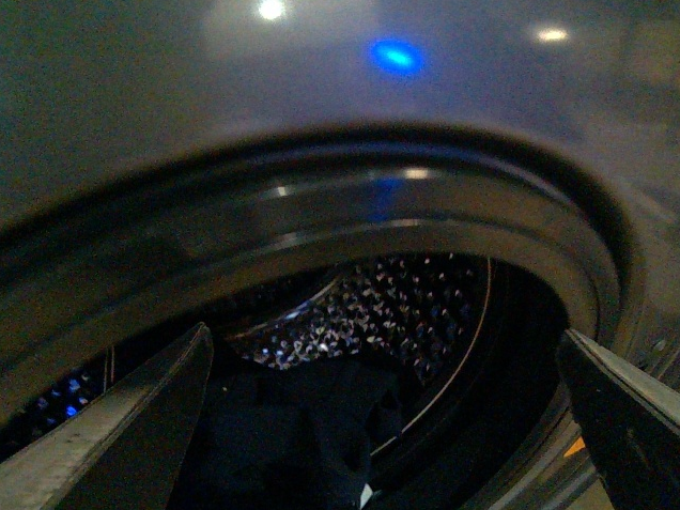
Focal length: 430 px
sensor-to-spot at pixel (445, 280) distance:
50.0 cm
estimated 3D distance, the spot at pixel (179, 367) to the spot at pixel (621, 370):
8.5 cm
distance the spot at pixel (445, 280) to the spot at pixel (571, 374):
41.4 cm
distance the spot at pixel (464, 385) to the spot at pixel (90, 275):
32.0 cm
the spot at pixel (330, 173) z-depth:
12.6 cm
lens-to-spot at pixel (179, 367) distance:
8.3 cm
